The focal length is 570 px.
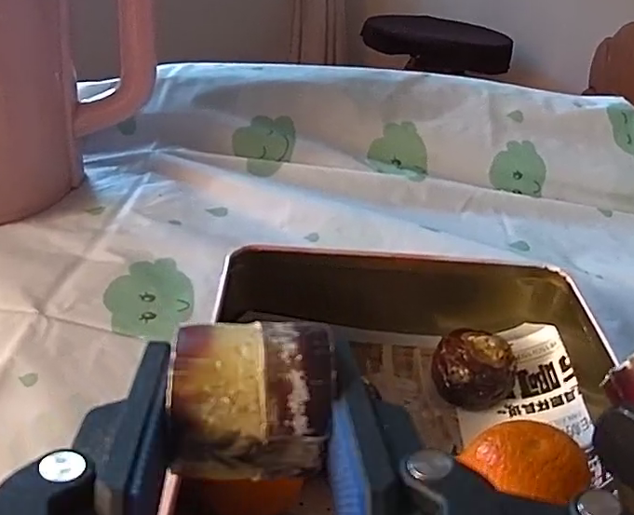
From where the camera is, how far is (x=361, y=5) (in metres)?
2.420

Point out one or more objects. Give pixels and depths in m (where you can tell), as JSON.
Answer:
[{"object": "wrinkled white cloth", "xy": [450, 174], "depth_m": 0.403}, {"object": "rectangular metal tray", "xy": [394, 272], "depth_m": 0.242}, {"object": "stubby sugarcane chunk", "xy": [249, 398], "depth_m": 0.097}, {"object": "smooth pink kettle", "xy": [3, 53], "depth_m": 0.276}, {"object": "brown knobbly water chestnut", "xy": [473, 370]}]

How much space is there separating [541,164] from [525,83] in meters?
2.210

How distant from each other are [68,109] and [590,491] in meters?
0.351

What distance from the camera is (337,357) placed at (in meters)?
0.110

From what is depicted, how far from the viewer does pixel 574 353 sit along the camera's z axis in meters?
0.221

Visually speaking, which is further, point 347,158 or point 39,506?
point 347,158

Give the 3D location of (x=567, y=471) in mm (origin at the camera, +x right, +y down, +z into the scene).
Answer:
(80, 67, 158)

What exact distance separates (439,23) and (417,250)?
2.105m

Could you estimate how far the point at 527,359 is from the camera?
0.241m

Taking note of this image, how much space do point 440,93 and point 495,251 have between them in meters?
0.162

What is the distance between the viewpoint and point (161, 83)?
414 mm

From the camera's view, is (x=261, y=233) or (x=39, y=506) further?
(x=261, y=233)

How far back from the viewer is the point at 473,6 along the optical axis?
2271 millimetres

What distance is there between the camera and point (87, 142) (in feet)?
1.320

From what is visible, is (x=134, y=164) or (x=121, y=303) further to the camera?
(x=134, y=164)

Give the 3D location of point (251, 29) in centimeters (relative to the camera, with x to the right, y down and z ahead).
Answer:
(-22.9, -83.9, 197.2)

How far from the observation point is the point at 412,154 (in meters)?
0.403
